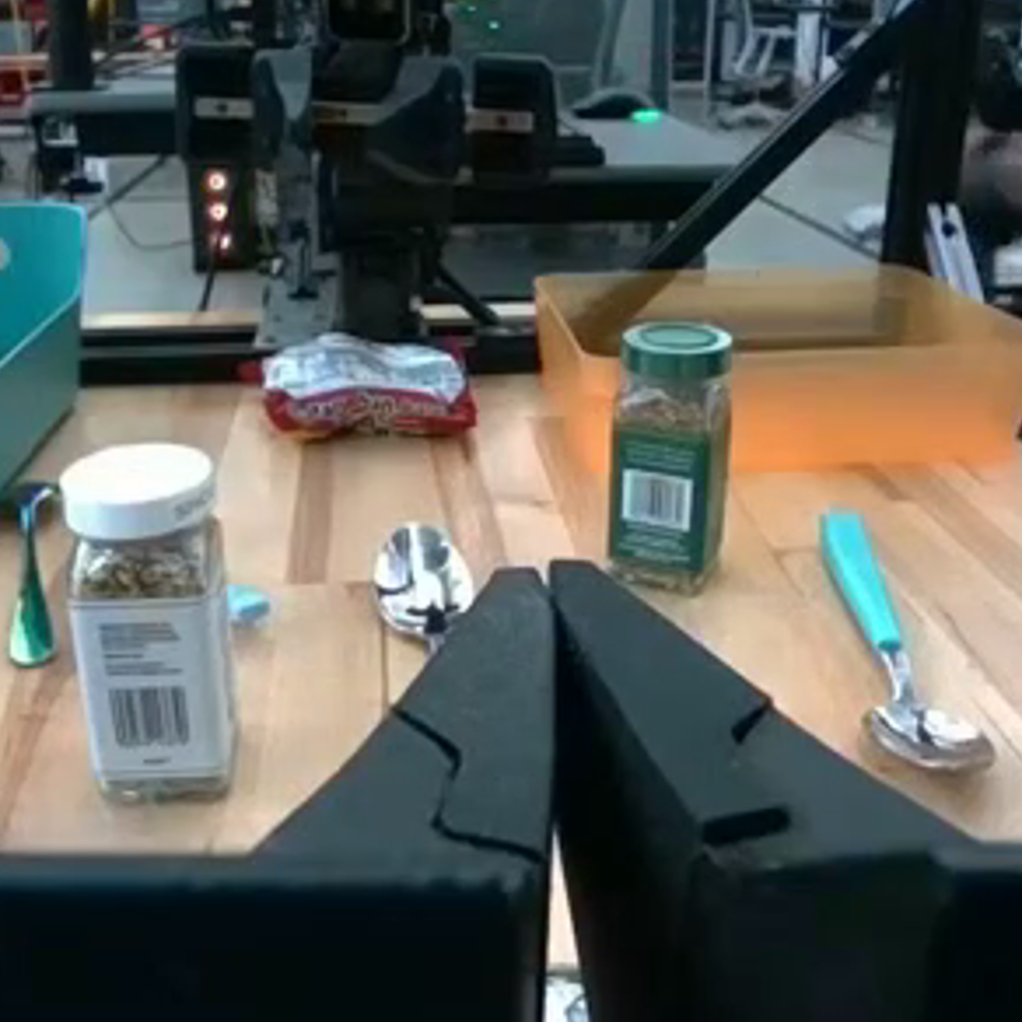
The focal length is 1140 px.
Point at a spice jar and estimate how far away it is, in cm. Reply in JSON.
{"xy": [148, 596], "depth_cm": 33.4}
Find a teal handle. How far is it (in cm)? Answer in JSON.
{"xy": [848, 547], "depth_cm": 48.6}
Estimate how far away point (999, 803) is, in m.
0.352
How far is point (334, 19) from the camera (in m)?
0.575
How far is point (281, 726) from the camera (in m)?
0.399
